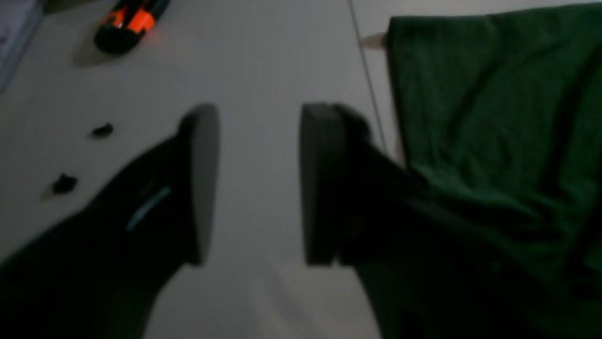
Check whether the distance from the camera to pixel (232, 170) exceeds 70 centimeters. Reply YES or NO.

NO

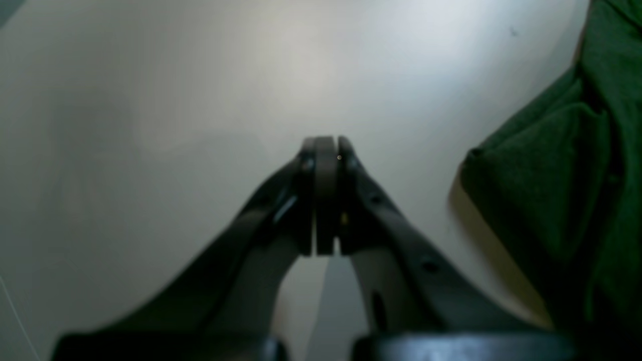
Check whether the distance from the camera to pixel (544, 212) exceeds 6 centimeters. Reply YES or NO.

YES

